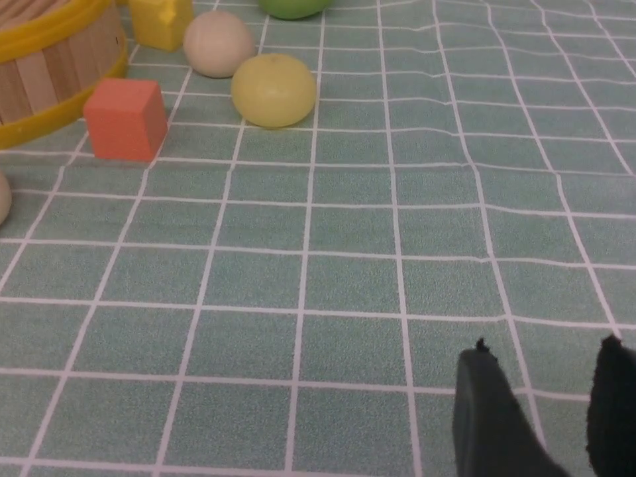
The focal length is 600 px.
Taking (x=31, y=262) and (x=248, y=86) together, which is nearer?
(x=31, y=262)

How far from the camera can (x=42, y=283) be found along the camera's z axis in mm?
289

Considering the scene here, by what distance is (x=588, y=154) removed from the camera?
0.38 metres

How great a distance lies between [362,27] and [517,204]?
9.69 inches

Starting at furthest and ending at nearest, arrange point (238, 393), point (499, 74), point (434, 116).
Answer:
point (499, 74)
point (434, 116)
point (238, 393)

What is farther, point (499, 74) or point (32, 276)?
point (499, 74)

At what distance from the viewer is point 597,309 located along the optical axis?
28.3cm

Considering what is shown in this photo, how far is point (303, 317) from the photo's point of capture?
0.28 m

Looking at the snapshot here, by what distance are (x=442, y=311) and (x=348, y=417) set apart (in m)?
0.07

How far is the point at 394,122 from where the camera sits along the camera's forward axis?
40.2cm

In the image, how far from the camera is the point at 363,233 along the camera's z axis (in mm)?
320

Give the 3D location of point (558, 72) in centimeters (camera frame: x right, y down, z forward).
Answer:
(18.0, -12.4, 45.7)

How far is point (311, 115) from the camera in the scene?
1.341ft

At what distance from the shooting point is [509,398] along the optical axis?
0.307 ft

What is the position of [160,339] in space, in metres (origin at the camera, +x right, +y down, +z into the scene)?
(-0.070, 0.045, 0.266)

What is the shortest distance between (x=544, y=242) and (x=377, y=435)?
0.483 feet

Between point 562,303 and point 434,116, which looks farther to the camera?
point 434,116

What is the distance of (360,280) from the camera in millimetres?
294

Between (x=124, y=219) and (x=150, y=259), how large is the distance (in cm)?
3.7

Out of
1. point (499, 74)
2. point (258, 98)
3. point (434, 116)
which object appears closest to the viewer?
point (258, 98)

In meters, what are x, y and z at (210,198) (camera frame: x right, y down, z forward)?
(-0.061, -0.023, 0.340)

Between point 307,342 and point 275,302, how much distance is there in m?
0.03

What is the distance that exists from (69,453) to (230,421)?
60 mm
